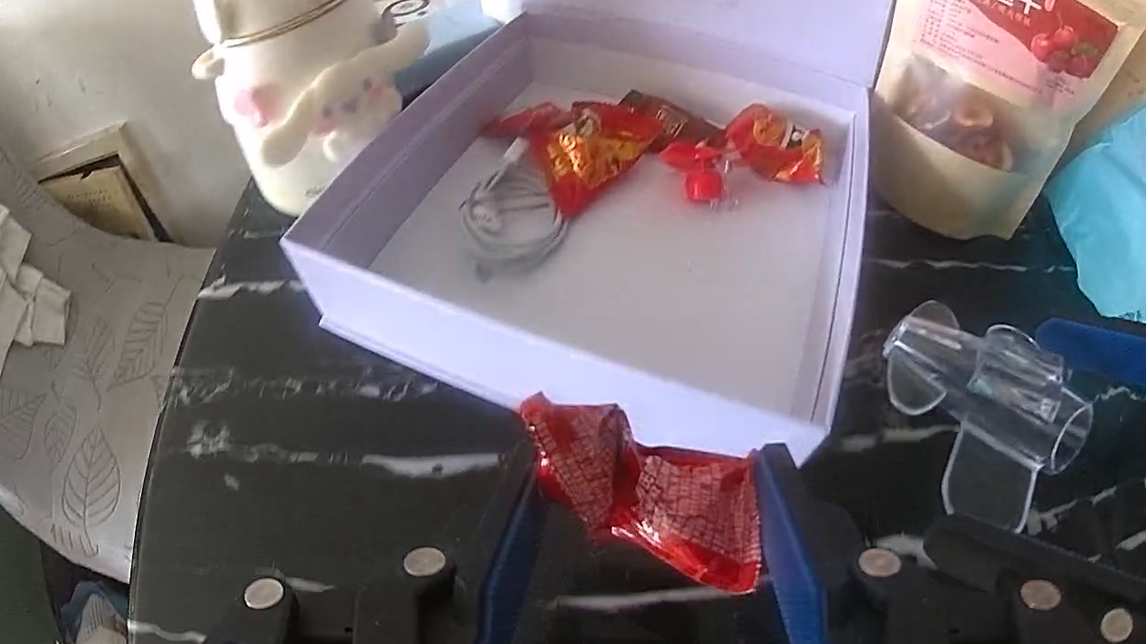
### Is it wrong to say that the cream kettle-shaped bottle at (x=300, y=56) sits right of the red candy wrapper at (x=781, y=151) from the camera's point of view?
yes

### If the cream kettle-shaped bottle at (x=300, y=56) slid steadily rightward across the picture while the red candy wrapper stayed put, would their side-to-side gap shrink at first?
yes

### Would it be accurate to say the red candy wrapper is farther from the camera than the cream kettle-shaped bottle at (x=300, y=56)?
yes

